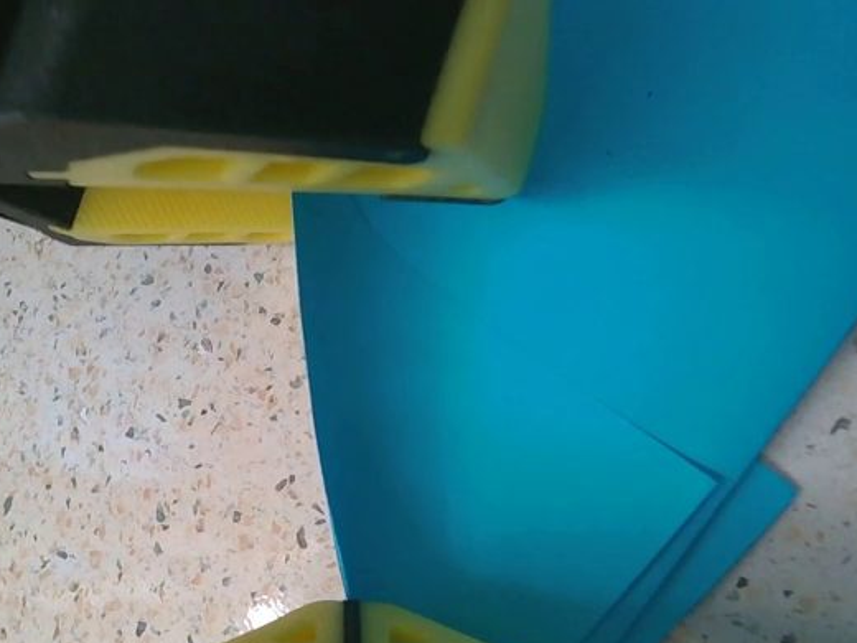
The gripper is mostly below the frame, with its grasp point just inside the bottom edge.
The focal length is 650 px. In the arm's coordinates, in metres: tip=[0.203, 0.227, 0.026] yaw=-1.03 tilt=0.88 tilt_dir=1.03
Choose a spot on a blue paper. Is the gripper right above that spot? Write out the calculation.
Blue paper: at (501, 506)
Spot straight below the gripper: (408, 631)
Error right in the image ≈ 0.018 m
Error up in the image ≈ 0.020 m
Image right, in the arm's axes = (cos(yaw), sin(yaw)) = (cos(-1.03), sin(-1.03)) = (0.515, -0.857)
Image up, in the arm's axes = (-sin(yaw), cos(yaw)) = (0.857, 0.515)
Move = error right · image right + error up · image up = 0.018 · (0.515, -0.857) + 0.020 · (0.857, 0.515) = (0.026, -0.005) m
Goal = tip + move = (0.203, 0.227) + (0.026, -0.005) = (0.229, 0.222) m
Distance to move = √(0.026² + (-0.005)²) = 0.026 m
Lined up (within 0.02 m)? 0.026 ≥ 0.02, so no
